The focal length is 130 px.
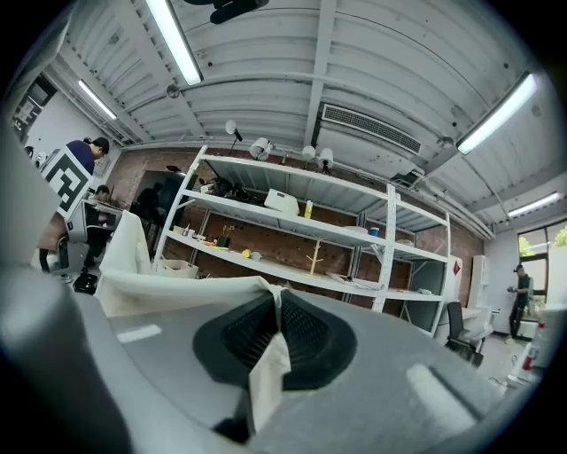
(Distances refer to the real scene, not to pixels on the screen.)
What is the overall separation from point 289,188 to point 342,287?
1.085 meters

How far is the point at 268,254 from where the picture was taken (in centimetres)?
155.6

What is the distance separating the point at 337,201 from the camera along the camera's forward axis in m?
1.418

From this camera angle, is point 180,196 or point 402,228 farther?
point 402,228

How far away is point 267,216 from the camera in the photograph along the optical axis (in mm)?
1192

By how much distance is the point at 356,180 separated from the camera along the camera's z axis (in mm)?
1755

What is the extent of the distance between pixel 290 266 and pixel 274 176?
3.261ft

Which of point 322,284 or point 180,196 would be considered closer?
point 322,284

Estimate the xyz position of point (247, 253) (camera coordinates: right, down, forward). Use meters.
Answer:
(-0.266, 0.229, 1.030)

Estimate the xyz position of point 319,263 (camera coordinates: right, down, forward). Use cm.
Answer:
(45.4, 46.9, 151.5)

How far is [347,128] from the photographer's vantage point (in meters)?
1.195

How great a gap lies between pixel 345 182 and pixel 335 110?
2.655 ft

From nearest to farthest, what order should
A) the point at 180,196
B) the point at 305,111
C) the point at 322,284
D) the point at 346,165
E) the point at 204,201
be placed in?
the point at 322,284 → the point at 180,196 → the point at 204,201 → the point at 305,111 → the point at 346,165

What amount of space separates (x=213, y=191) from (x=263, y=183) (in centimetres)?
55.9

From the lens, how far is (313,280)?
0.880 meters

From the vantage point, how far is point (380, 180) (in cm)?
159.7

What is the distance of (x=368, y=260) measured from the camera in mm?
1482
